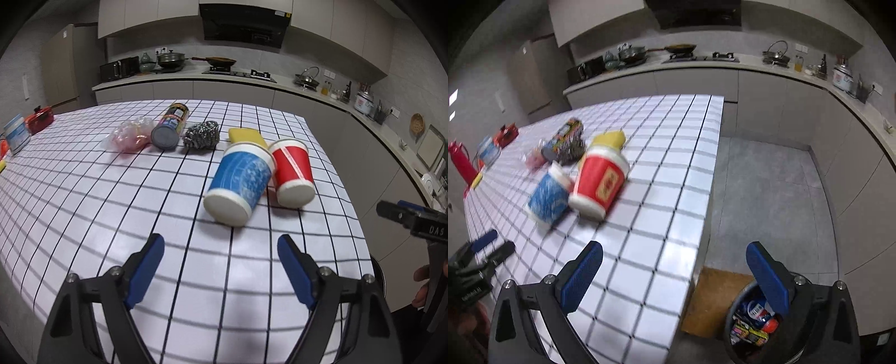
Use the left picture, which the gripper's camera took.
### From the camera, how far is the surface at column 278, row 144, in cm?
23 cm.

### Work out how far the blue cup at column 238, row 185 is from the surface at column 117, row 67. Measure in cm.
219 cm.

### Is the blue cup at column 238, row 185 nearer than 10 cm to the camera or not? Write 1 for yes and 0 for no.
0

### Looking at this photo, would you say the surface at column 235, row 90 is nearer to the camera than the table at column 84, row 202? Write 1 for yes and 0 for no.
0

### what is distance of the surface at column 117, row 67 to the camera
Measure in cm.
133 cm.

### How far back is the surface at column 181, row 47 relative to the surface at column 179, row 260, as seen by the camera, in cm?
132 cm.

